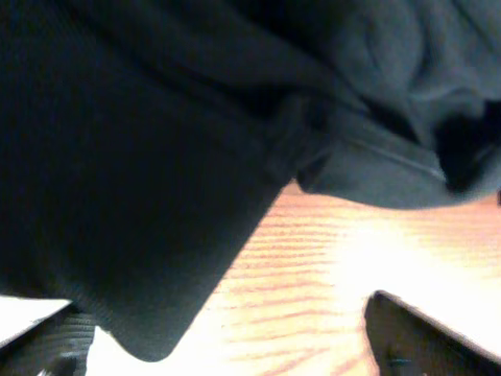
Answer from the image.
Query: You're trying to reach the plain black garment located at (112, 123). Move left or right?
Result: left
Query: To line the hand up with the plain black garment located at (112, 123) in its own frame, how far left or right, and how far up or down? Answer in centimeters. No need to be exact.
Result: left: 3 centimeters; up: 5 centimeters
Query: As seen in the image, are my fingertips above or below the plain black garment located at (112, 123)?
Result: below
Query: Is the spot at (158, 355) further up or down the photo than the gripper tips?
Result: down
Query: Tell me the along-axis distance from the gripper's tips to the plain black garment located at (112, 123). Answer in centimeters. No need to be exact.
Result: around 3 centimeters
